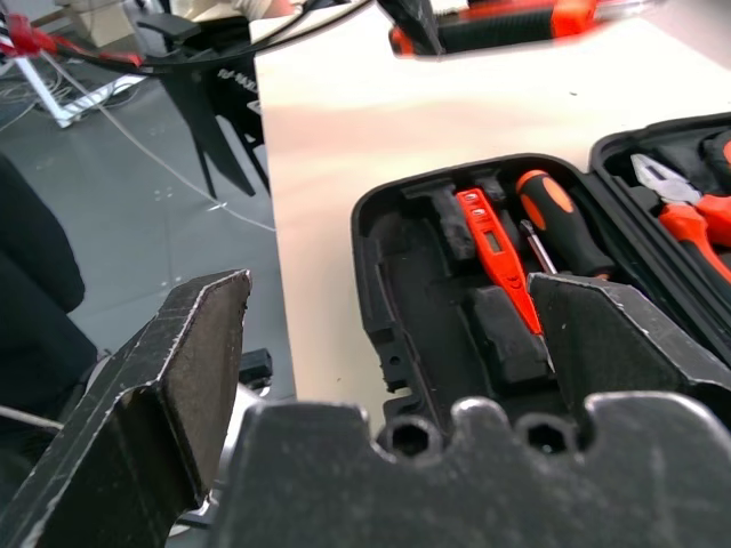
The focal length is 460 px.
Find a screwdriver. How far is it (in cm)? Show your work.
Pixel: (552, 210)
Opposite edges: (546, 239), (581, 216)
Apparent size = sqrt((581 - 546)**2 + (239 - 216)**2) = 42 px
Real size ~ 2.2 cm
Depth = focal length * real size / apparent size = 460 * 2.2 / 42 = 24.1 cm
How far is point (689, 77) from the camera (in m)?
0.367
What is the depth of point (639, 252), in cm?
22.4
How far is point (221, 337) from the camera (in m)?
0.081
